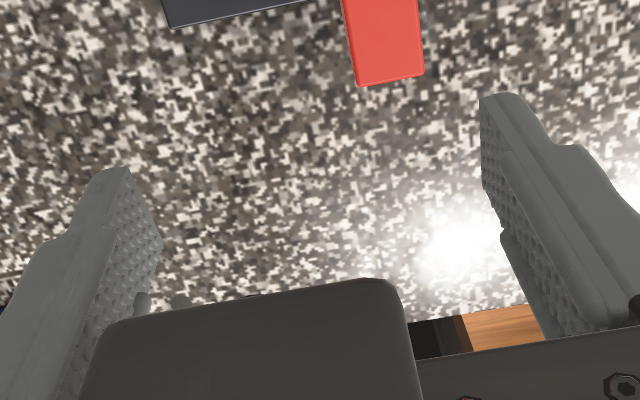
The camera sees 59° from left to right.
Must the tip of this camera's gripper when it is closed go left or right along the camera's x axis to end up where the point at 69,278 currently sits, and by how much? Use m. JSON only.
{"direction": "left", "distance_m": 0.049}

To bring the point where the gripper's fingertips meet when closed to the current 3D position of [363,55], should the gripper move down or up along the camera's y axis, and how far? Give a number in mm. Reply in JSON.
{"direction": "up", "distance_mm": 54}

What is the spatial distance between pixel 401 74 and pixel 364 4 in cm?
3.4

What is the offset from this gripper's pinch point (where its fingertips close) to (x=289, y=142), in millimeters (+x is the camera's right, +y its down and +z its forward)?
(-16, -29, 199)

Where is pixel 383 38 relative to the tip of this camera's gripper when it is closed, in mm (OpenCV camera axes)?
(29, -60, 77)

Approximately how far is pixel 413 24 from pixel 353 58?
2.8 centimetres

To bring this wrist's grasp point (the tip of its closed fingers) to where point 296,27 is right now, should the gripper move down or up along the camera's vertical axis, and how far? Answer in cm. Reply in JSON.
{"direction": "up", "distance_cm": 9.1}

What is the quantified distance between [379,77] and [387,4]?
1.19 inches

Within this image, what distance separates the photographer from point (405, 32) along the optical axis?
234mm

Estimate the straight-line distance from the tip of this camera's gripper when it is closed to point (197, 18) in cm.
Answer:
16.4

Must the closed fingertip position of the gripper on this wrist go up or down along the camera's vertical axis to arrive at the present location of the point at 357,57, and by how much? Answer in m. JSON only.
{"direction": "up", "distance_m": 0.053}

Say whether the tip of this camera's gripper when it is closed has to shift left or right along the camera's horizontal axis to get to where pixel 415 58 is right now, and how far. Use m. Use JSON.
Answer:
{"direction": "right", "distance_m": 0.043}

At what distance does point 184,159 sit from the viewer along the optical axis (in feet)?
1.185

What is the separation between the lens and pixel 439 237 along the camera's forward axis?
0.394 m

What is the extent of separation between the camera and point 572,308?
101 mm

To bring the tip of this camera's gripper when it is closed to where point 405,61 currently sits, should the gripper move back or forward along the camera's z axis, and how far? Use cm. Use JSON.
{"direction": "forward", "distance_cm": 8.2}

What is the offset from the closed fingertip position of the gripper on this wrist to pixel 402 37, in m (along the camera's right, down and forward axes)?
(0.037, -0.060, 0.077)

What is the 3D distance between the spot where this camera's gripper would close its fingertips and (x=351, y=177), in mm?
213

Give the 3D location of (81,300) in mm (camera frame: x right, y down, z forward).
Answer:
(-48, 20, 113)

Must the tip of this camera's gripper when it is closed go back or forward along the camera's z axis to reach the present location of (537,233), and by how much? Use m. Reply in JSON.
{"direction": "back", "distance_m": 0.052}
